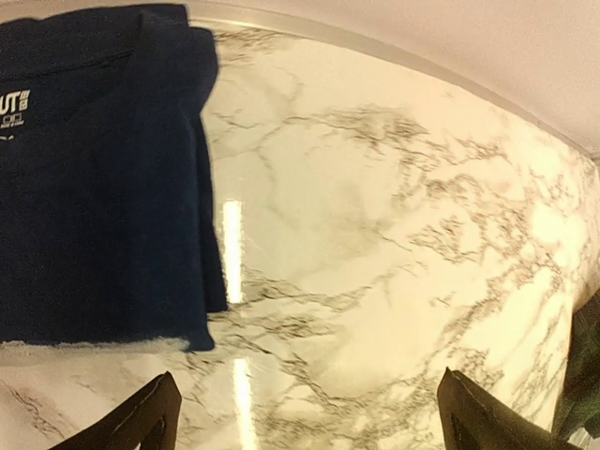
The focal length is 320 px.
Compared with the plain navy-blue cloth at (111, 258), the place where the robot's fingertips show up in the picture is lower.
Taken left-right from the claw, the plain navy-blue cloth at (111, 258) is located 9 cm left.
